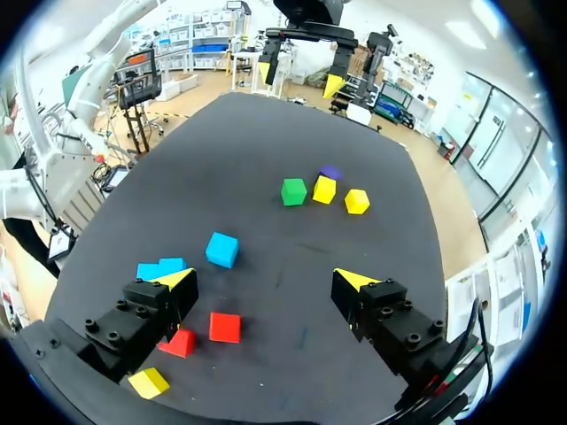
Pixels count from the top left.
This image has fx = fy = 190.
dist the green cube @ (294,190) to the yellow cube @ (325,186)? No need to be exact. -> 2 inches
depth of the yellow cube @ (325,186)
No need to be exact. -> 12 inches
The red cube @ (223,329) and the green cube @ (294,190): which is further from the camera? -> the green cube
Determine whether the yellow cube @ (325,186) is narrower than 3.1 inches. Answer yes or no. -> yes
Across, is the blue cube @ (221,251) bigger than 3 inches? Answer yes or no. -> no
